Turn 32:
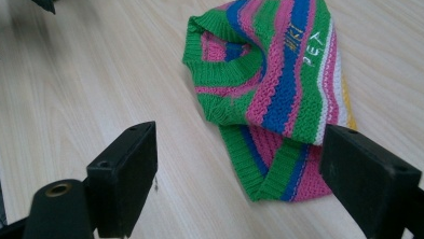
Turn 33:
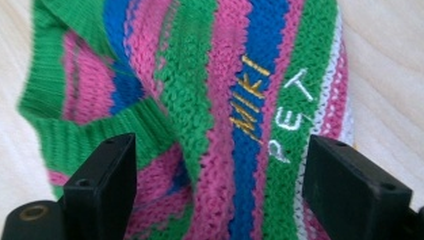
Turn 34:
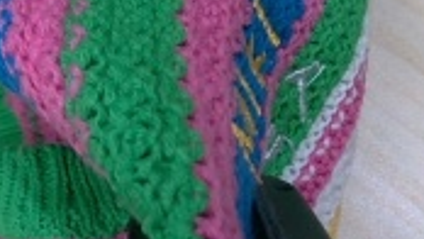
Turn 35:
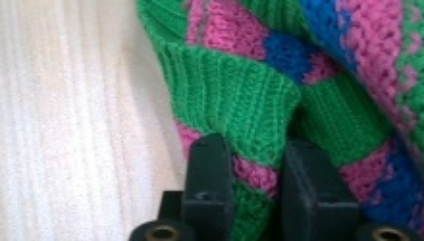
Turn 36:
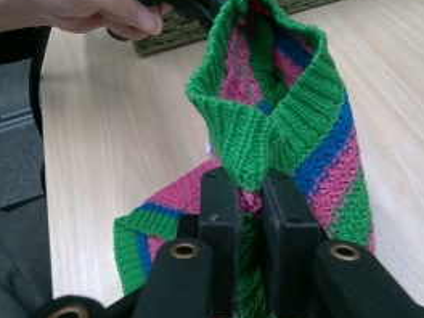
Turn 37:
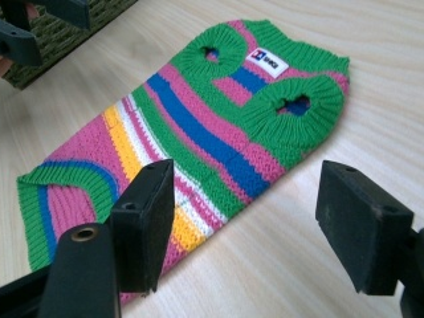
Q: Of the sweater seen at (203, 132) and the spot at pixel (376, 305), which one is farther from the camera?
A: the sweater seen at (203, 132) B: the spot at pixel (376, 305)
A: A
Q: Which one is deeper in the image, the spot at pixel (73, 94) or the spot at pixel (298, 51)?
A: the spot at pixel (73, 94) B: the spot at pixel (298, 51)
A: A
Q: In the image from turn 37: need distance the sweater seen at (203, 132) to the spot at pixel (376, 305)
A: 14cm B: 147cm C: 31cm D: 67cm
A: A
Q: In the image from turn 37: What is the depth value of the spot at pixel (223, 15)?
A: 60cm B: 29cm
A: B
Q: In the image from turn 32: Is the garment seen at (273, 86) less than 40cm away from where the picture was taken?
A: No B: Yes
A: B
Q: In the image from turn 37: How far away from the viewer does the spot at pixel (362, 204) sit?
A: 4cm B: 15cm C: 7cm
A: C
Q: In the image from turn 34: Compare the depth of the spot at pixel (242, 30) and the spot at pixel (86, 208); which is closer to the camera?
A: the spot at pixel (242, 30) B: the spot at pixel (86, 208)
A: A
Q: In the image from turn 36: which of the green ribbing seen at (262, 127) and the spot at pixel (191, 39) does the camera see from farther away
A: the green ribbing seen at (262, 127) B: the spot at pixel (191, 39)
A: B
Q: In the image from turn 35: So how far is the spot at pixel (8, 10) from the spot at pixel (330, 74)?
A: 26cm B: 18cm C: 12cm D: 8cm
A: C
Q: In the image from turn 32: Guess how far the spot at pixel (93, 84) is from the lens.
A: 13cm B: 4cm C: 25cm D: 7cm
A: C
